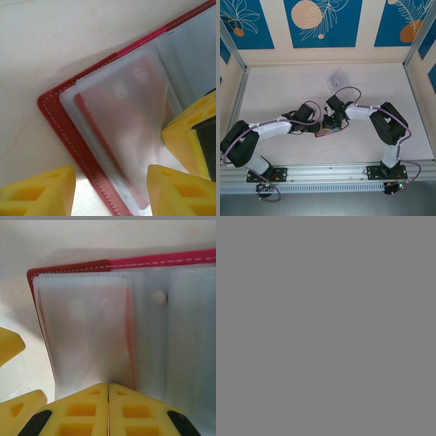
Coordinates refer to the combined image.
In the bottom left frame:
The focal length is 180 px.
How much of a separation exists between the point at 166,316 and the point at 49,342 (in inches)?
2.98

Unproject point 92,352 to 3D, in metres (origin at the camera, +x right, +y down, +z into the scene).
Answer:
(-0.009, 0.014, 0.098)

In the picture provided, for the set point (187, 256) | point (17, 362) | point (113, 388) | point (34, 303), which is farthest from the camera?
point (17, 362)

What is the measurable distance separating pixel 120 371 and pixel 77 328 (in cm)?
3.3

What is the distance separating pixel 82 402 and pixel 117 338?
0.109 ft

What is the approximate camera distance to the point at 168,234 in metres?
0.06

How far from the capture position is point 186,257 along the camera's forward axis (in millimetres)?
62

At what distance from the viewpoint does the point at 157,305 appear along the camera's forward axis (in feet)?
0.24

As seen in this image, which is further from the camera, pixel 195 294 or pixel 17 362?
pixel 17 362

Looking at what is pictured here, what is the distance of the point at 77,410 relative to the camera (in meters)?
0.07

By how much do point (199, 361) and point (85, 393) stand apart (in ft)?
0.16

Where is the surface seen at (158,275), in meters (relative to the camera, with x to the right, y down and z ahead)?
(0.019, -0.020, 0.069)

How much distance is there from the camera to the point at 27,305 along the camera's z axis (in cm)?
13.3

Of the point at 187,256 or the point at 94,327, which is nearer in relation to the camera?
the point at 187,256

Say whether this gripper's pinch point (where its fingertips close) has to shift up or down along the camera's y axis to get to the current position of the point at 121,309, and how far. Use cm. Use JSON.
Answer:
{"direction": "up", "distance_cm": 4.2}

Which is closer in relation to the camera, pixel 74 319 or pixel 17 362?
pixel 74 319

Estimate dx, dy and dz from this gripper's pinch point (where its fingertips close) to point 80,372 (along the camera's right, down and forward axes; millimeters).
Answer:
(-18, -6, 15)

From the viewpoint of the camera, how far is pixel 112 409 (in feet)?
0.21

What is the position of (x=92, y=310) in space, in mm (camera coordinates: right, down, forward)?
(-7, -9, 88)

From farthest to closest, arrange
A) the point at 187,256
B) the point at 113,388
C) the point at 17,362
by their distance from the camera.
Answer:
the point at 17,362, the point at 113,388, the point at 187,256

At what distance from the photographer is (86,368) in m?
0.10

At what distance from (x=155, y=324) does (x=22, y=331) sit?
121mm

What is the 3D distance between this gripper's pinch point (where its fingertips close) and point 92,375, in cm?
1.5

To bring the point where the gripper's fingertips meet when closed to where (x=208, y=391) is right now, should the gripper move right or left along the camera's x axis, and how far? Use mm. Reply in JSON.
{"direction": "right", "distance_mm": 41}

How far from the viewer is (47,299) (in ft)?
0.33

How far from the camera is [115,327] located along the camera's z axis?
0.279 feet
